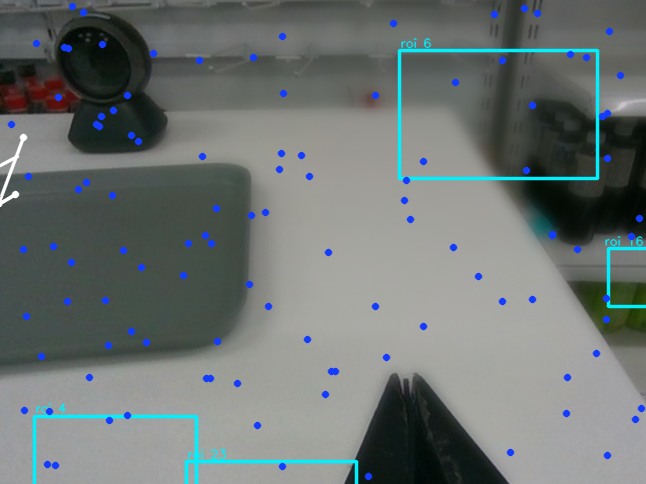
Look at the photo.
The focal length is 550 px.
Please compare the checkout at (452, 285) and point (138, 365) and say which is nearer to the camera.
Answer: point (138, 365)
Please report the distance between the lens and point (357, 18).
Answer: 111.0 centimeters
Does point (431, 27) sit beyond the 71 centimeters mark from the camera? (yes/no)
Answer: yes
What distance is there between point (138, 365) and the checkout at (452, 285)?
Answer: 20.5 centimeters
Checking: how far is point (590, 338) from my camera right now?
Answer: 31.9 centimeters
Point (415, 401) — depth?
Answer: 8.9 centimeters
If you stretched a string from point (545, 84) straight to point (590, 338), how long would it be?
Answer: 86.0 centimeters
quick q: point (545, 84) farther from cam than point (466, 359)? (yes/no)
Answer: yes
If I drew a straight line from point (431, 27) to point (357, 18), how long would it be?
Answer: 15.0 centimeters
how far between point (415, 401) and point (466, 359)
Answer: 23.1 centimeters
